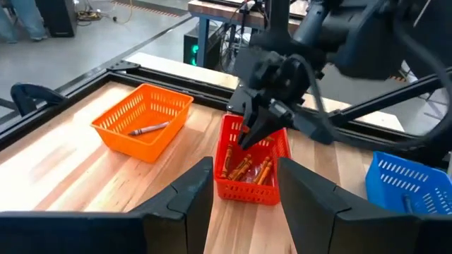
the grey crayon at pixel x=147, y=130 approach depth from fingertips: 30.4 cm
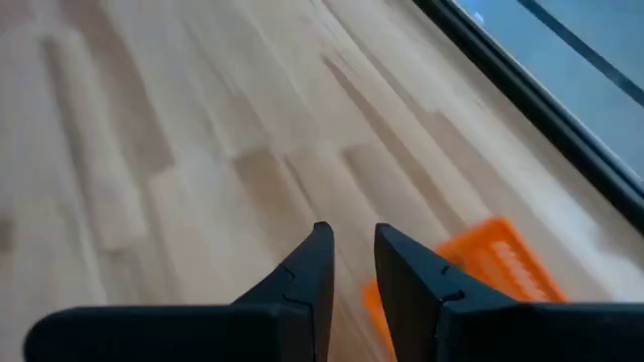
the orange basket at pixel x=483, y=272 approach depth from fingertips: 11.7 cm
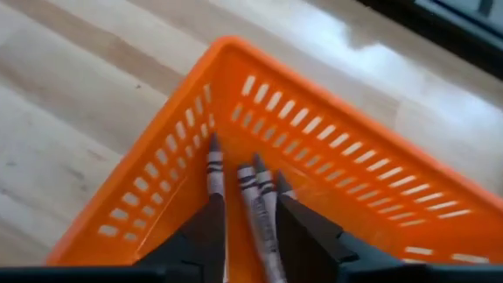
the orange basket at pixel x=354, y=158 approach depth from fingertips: 3.0 cm
